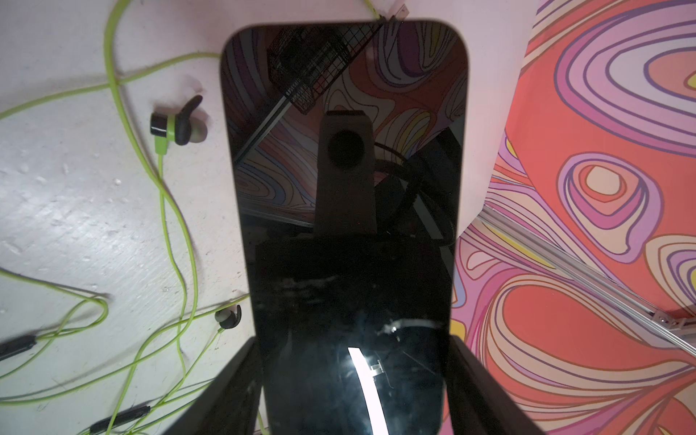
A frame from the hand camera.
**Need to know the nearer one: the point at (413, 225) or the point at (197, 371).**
The point at (413, 225)

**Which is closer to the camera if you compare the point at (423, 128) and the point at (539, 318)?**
The point at (423, 128)

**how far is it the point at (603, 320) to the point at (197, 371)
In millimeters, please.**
About 811 millimetres

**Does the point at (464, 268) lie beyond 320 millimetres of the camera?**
Yes

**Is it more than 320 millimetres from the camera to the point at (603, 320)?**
Yes

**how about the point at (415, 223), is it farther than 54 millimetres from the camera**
Yes

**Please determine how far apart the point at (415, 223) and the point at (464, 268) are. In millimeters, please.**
About 717 millimetres

